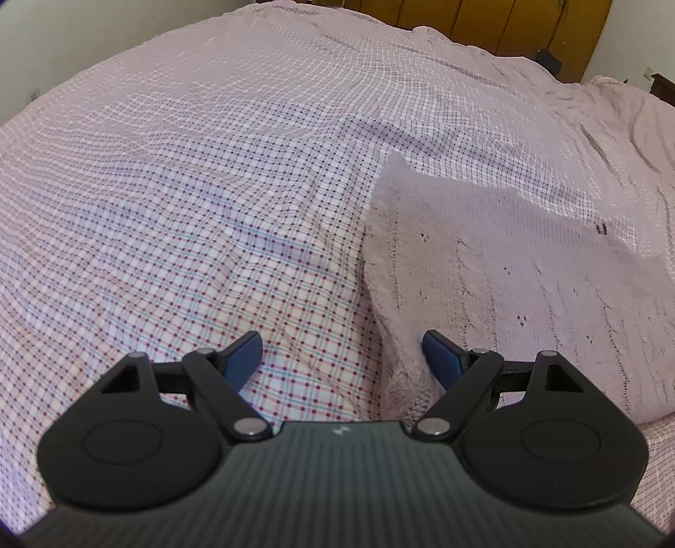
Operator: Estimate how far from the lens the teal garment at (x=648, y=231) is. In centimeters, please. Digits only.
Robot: teal garment not found
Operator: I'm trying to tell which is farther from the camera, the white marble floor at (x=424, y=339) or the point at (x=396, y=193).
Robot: white marble floor not visible
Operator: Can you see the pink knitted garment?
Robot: yes
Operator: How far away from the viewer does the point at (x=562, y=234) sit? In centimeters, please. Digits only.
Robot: 25.8
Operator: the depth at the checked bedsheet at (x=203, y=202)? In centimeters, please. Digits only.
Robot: 21.1
